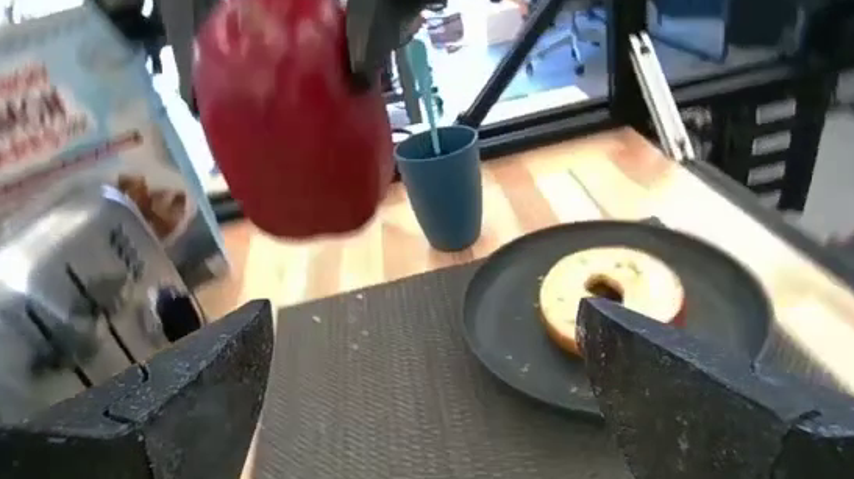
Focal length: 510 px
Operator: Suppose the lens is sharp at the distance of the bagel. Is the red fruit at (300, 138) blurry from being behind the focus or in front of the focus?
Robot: In front of the focus
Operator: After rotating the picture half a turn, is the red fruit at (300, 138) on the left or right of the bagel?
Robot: Right
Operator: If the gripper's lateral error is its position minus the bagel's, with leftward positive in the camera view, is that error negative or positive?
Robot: Positive
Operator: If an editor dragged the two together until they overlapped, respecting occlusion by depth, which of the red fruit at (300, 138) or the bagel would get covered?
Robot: The bagel
